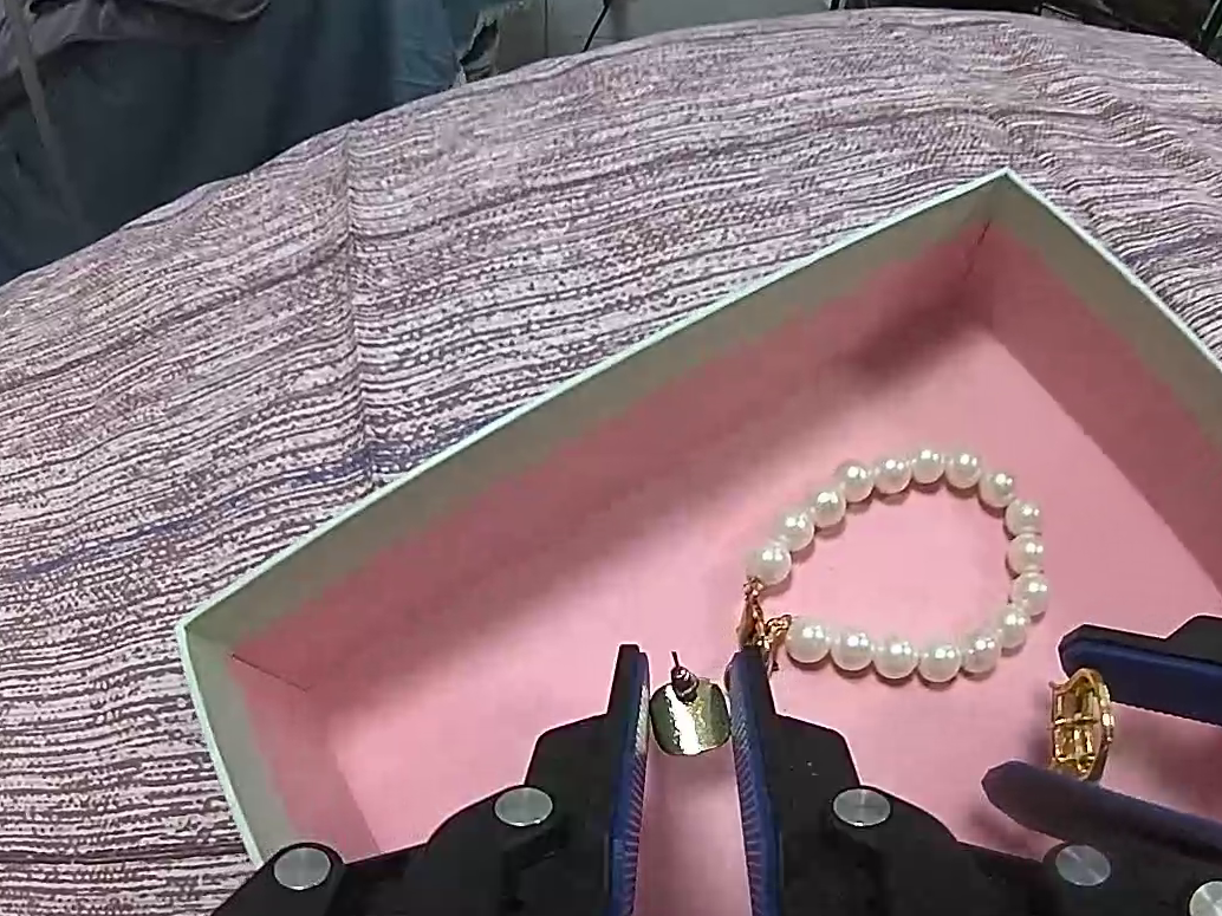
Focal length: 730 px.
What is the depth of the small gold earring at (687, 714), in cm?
13.7
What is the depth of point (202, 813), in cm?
12.5
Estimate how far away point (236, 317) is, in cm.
19.4
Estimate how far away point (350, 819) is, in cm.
12.1
